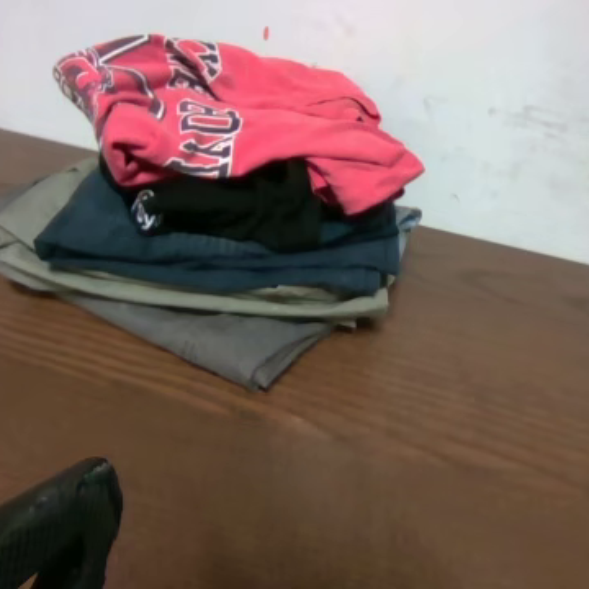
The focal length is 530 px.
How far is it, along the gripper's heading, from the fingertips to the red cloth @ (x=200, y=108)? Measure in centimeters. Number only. 31.1
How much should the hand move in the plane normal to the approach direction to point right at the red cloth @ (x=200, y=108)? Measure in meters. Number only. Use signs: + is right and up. [-0.119, 0.027]
